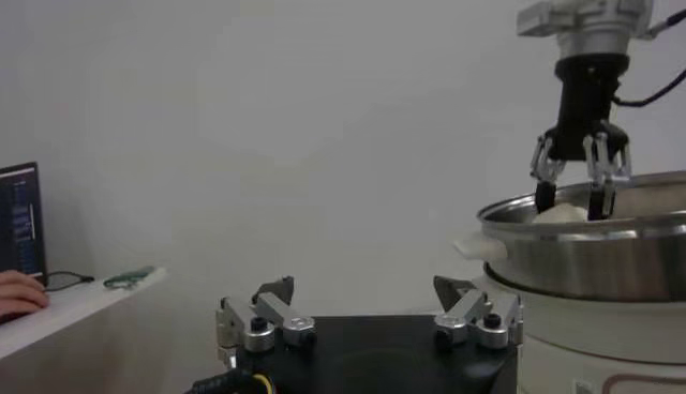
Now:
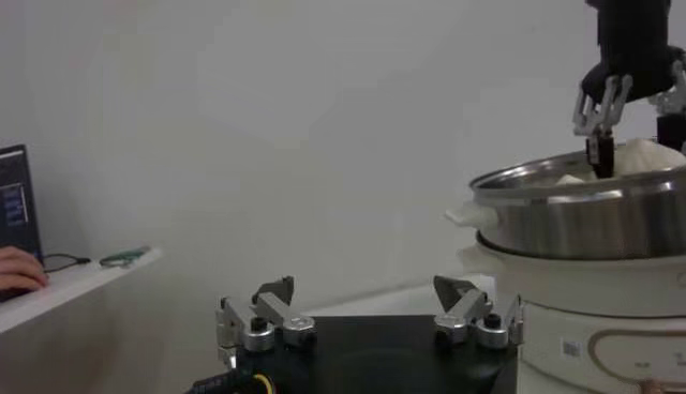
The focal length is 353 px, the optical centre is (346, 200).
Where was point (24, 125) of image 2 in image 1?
[36, 143]
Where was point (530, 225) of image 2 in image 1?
[540, 261]
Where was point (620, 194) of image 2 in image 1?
[635, 234]
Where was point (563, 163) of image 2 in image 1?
[571, 194]
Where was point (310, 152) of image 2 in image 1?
[316, 174]
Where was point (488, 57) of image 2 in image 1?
[496, 82]
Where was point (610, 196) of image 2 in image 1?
[624, 236]
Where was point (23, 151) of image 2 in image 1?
[33, 168]
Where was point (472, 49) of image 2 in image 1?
[479, 75]
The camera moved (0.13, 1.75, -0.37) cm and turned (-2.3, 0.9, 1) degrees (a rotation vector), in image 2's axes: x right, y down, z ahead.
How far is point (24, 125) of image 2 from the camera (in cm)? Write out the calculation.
Same point in image 1: (36, 143)
Lens distortion: small
With the camera's turn undone = (36, 143) rotated by (2.3, -0.9, -1) degrees = (23, 133)
Shift in y = 133 - 125 = 8 px, too small to triangulate
Depth by eye ≈ 74.2 cm
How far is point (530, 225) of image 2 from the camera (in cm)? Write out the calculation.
Same point in image 1: (540, 261)
Lens distortion: small
With the camera's turn undone = (540, 261) rotated by (2.3, -0.9, -1) degrees = (533, 243)
Shift in y = 243 - 225 = 18 px
Pixels from centre = 243 - 200 = 43 px
Depth = (focal length * move down - pixels from centre * move ahead) / shift = (353 * 1.75 - 43 * (-0.37)) / 18 = (617.75 - (-15.91)) / 18 = 633.66 / 18 = 35.2 cm
